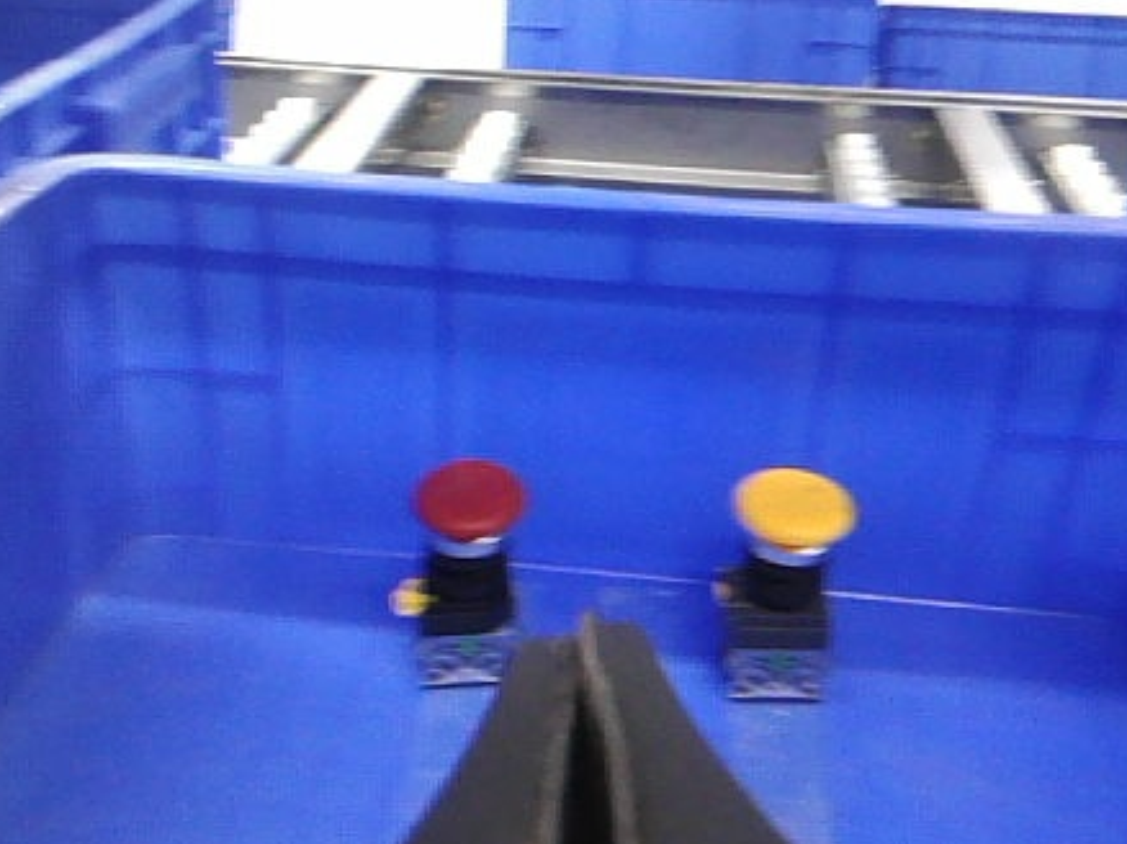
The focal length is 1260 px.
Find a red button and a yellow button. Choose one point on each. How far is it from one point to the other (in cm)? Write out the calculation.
Red button: pixel (469, 500), depth ≈ 40.6 cm
Yellow button: pixel (796, 510), depth ≈ 40.3 cm
Offset in the image plane ≈ 10.5 cm
Depth offset = 40.6 - 40.3 = 0.3 cm
Total distance = √(offset in the image plane² + depth offset²) = √(10.5² + 0.3²) = 10.5 cm
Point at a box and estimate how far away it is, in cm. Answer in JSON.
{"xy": [91, 732], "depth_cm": 41.3}
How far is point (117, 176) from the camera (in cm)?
43.1
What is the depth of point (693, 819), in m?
0.08
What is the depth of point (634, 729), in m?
0.09
